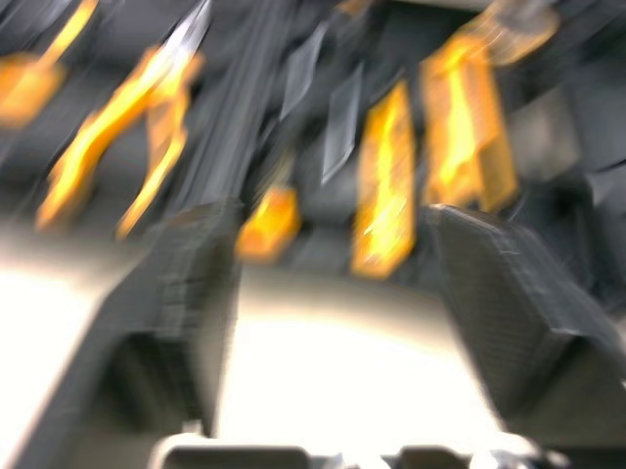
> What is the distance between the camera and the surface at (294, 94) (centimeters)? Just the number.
23.7
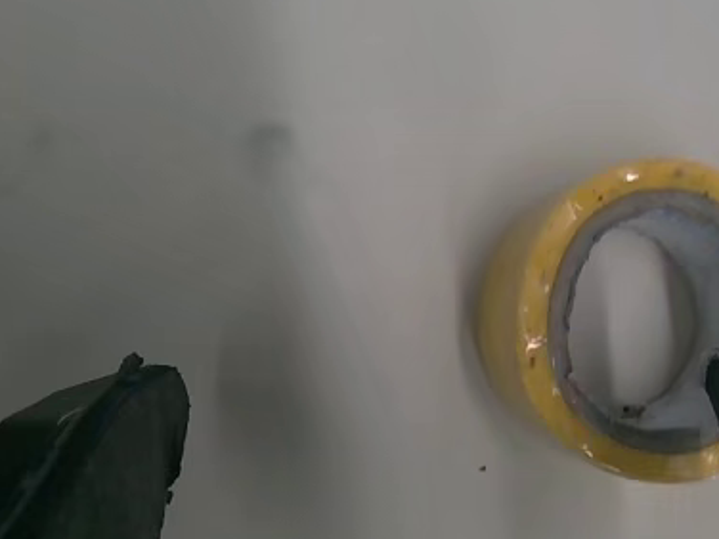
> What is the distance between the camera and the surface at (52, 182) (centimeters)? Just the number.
10.9
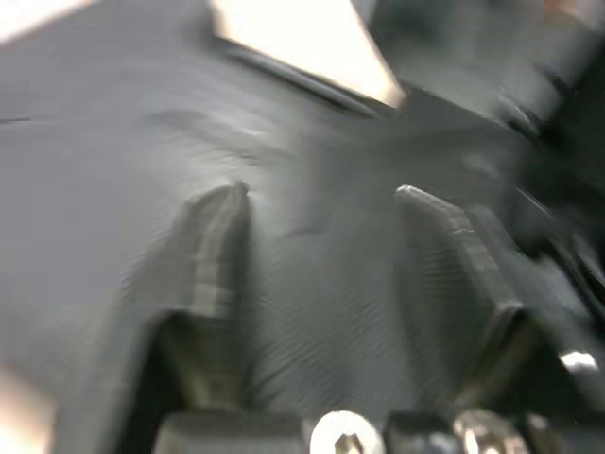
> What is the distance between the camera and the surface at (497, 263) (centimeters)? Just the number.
6.4
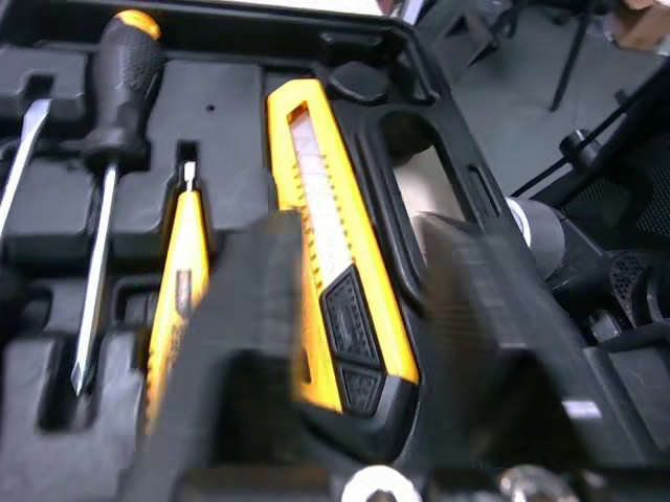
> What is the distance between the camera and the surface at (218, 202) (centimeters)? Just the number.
13.2
